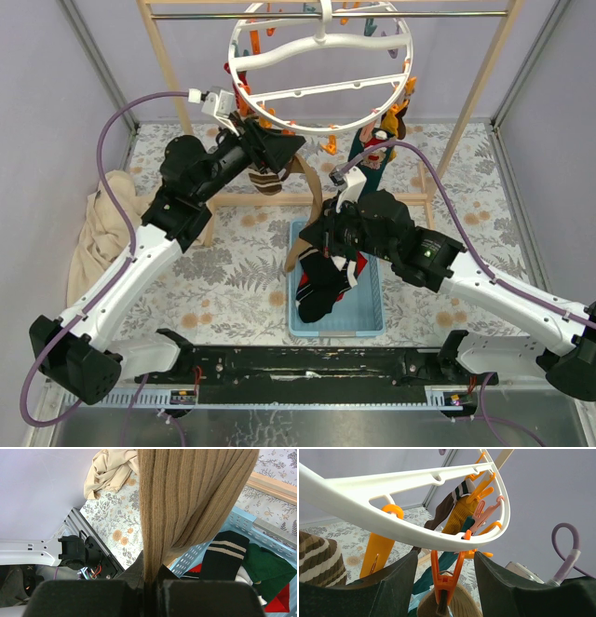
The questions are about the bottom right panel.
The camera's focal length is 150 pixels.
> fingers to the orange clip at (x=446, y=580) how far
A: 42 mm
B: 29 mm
B
